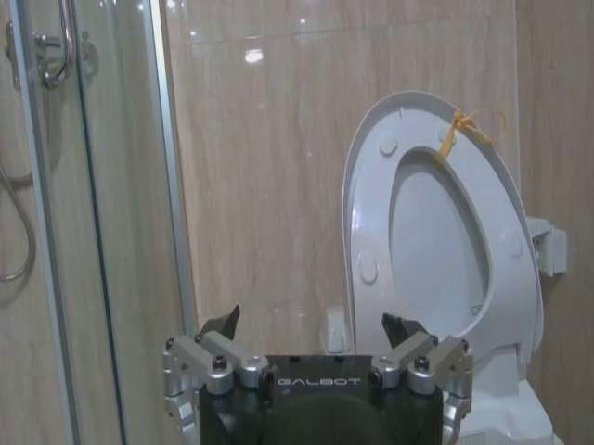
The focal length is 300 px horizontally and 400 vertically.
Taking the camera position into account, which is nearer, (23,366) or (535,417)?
(535,417)

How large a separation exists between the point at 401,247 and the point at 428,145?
170mm

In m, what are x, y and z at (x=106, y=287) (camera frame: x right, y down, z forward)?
(-0.353, 0.081, 0.546)

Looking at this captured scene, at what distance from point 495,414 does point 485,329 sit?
0.435ft

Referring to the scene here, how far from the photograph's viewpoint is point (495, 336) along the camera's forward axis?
1.931 feet

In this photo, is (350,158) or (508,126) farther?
(508,126)

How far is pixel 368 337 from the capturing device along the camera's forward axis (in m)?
0.574

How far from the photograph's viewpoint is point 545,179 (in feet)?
2.841

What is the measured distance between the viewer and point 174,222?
85.7 cm

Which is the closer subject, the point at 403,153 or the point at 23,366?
the point at 403,153

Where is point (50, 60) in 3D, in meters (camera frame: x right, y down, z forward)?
(-0.380, -0.192, 0.457)

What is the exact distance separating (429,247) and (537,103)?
559mm

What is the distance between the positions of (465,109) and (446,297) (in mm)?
506

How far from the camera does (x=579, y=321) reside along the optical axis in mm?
803

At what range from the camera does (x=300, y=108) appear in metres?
0.891

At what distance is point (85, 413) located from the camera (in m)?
0.484

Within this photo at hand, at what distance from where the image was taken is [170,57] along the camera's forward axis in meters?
0.866
